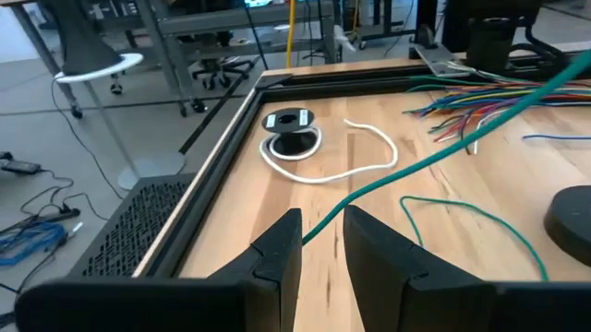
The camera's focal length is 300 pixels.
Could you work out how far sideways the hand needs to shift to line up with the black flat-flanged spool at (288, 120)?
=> Should be 2.3 cm left.
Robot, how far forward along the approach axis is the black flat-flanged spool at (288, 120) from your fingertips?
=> Around 29.1 cm to go.
